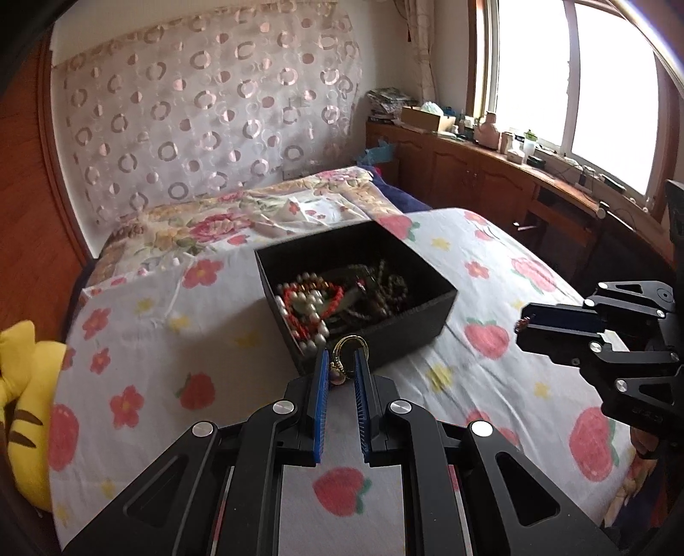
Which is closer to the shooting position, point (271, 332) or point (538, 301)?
point (271, 332)

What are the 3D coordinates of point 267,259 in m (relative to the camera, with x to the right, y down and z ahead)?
(-0.068, -0.029, 0.234)

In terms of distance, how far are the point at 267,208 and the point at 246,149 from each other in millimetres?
995

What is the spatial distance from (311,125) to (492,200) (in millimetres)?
1406

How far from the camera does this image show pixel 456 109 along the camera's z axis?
1.503 meters

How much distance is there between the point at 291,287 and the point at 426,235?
219mm

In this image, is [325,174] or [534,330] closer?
[534,330]

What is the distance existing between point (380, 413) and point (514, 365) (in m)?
0.191

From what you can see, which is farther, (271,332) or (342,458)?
(271,332)

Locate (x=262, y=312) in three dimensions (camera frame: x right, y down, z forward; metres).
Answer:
(-0.077, 0.020, 0.247)

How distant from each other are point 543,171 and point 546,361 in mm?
1470

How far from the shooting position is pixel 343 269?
0.889 ft

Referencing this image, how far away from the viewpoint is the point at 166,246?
0.826m

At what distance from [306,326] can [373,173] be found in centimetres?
131.2

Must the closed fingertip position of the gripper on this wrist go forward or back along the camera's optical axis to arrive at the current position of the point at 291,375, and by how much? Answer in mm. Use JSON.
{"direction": "forward", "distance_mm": 66}

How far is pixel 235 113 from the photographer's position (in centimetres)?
142.8

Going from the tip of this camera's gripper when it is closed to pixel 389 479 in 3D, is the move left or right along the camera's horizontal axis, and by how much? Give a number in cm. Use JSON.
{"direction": "right", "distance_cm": 3.1}

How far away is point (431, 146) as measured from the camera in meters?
1.433

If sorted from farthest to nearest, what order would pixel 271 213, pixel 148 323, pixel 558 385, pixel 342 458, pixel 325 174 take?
pixel 325 174
pixel 271 213
pixel 148 323
pixel 558 385
pixel 342 458

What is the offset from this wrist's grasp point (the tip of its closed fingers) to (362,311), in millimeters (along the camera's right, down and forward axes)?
(18, -17, 93)

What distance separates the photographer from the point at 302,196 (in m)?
1.136

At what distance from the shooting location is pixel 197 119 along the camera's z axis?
132.0cm

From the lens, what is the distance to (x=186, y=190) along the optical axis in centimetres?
159.8

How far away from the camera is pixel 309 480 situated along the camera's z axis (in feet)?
0.448

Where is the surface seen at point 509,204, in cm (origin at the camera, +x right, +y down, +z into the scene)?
(87.0, -44.7, 110.5)

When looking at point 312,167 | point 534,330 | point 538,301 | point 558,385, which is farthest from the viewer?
point 312,167

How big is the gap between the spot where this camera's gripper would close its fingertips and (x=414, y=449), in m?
0.074
